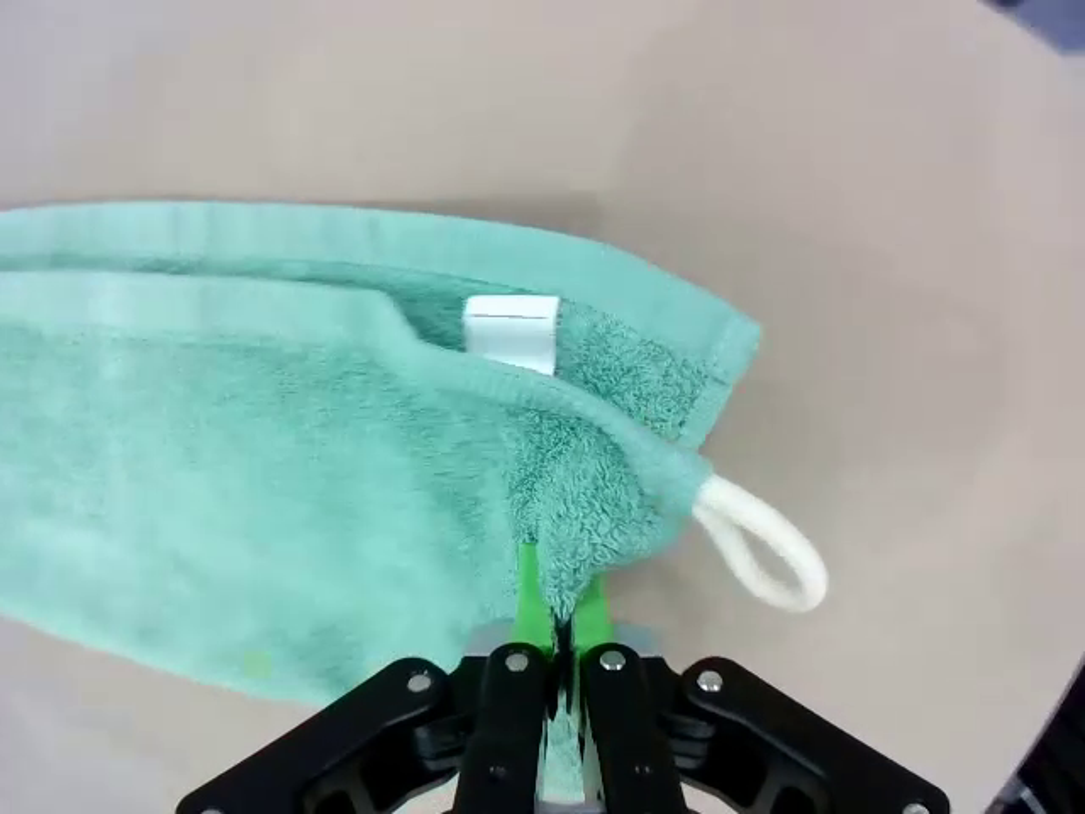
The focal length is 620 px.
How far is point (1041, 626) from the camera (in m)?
0.250
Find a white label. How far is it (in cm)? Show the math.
Position in the image: (509, 333)
Opposite edges: (464, 329), (555, 336)
Apparent span = √((555 - 464)² + (336 - 329)²) = 91 px
Physical span ≈ 2.4 cm
Distance from the camera = focal length · physical span / apparent span = 620 · 2.4 / 91 = 16.4 cm
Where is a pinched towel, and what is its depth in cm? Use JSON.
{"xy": [253, 441], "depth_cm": 17.4}
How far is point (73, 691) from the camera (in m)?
0.237
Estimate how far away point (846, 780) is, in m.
0.072
